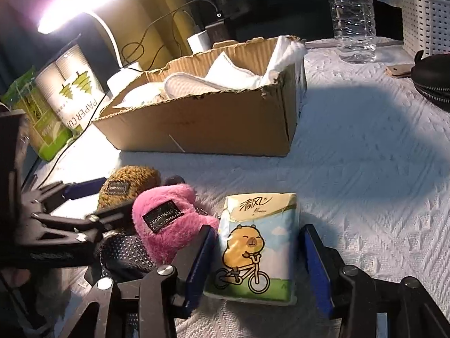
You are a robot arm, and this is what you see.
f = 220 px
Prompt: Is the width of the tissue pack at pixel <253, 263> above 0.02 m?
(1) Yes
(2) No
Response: 1

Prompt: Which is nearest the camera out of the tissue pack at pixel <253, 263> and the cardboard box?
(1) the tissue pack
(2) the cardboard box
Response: 1

